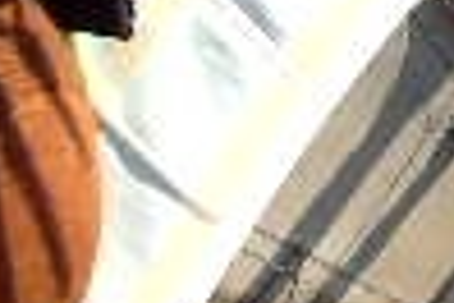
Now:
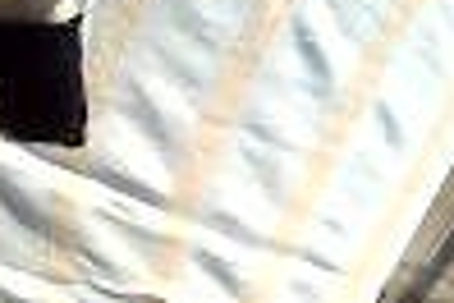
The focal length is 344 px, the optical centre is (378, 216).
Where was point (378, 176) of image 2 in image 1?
out of view
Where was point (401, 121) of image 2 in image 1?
out of view
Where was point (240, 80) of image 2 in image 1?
out of view
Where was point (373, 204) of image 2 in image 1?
out of view
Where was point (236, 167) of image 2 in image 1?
out of view
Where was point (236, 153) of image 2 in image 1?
out of view
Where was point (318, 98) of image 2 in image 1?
out of view
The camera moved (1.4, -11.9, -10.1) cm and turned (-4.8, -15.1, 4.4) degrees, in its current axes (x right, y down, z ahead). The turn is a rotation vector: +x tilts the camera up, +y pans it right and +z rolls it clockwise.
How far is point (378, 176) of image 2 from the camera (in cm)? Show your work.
Match in image 1: out of view, so can't triangulate
Depth ≈ 21.8 cm
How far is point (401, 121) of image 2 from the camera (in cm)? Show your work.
Match in image 1: out of view, so can't triangulate
Depth ≈ 20.9 cm
